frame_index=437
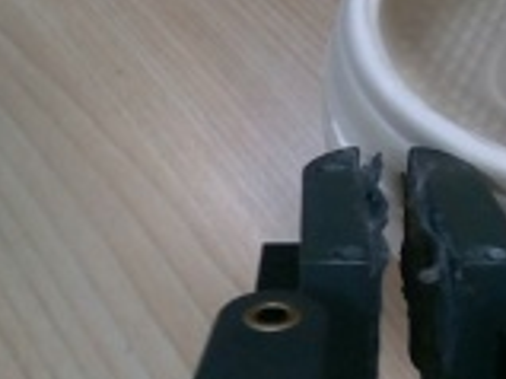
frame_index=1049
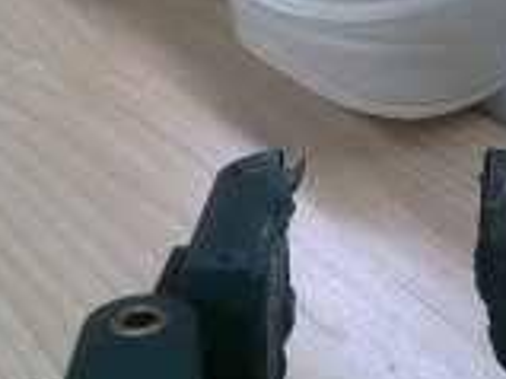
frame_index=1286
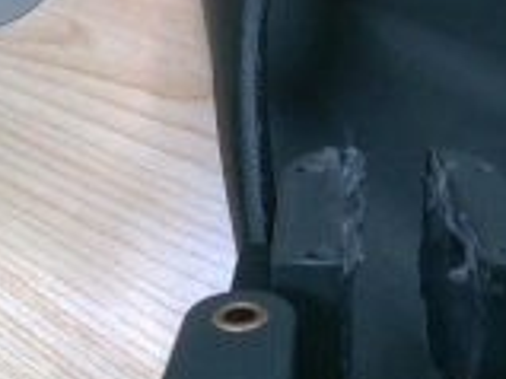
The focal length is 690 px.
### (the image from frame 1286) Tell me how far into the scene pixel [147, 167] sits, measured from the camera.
Looking through the camera, pixel [147, 167] is about 17.9cm away.

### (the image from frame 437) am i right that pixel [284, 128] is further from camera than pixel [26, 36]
No.

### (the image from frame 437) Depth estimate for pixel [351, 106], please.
Relative to the camera, pixel [351, 106] sits at a depth of 10.5cm.

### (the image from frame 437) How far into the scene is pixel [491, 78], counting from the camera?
Pixel [491, 78] lies at roughly 11.3cm from the camera.

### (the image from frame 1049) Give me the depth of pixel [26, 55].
The image puts pixel [26, 55] at a depth of 25.6cm.

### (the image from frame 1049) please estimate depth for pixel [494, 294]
The depth at pixel [494, 294] is 9.7cm.

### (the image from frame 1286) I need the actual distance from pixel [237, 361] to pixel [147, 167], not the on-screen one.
The distance from pixel [237, 361] to pixel [147, 167] is 11.8cm.

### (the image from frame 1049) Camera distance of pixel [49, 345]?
The camera sees pixel [49, 345] at a depth of 18.5cm.

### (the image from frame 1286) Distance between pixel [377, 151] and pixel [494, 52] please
Going straight from pixel [377, 151] to pixel [494, 52] covers 4.0cm.

